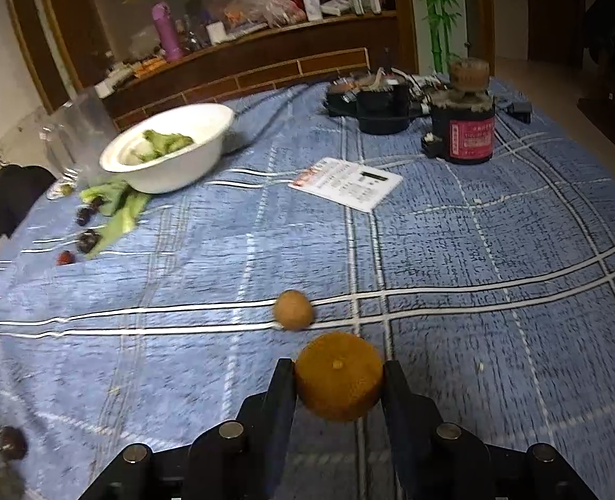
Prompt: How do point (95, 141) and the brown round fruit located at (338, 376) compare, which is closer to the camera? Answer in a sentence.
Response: The brown round fruit located at (338, 376) is the nearer one.

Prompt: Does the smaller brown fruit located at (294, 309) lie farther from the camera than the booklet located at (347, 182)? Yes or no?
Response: No

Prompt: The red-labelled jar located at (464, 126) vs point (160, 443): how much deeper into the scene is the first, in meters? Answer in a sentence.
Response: That's about 0.090 m.

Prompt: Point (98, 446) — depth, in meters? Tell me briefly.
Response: Depth: 0.141 m.

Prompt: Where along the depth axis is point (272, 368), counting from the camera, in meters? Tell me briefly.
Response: Estimated at 0.159 m.

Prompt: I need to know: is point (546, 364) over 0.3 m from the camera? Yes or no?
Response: No

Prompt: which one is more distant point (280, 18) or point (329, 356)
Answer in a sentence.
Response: Point (280, 18) lies farther out.

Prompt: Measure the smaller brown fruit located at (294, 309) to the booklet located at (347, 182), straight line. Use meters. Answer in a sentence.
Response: I'd say 0.139 m.

